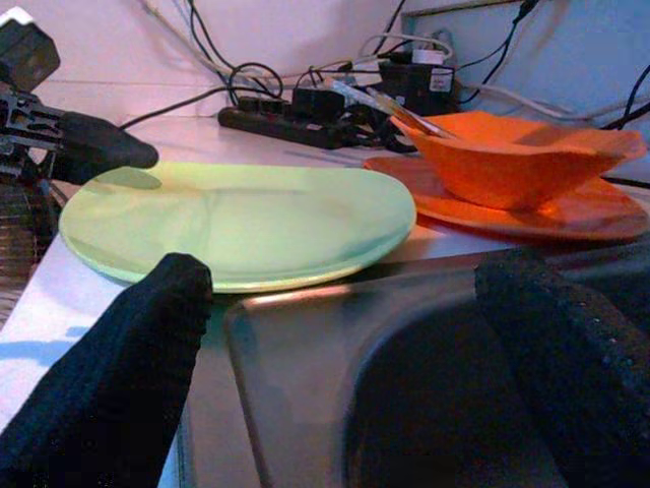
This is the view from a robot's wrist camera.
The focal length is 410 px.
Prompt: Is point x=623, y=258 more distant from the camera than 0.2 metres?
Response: Yes

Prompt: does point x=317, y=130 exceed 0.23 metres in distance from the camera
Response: Yes

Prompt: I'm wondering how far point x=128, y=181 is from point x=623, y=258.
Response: Approx. 0.344 metres

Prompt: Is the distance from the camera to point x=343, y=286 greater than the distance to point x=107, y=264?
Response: Yes

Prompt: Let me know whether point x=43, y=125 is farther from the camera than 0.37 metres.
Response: No

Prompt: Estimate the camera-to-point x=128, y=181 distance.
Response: Approx. 0.285 metres

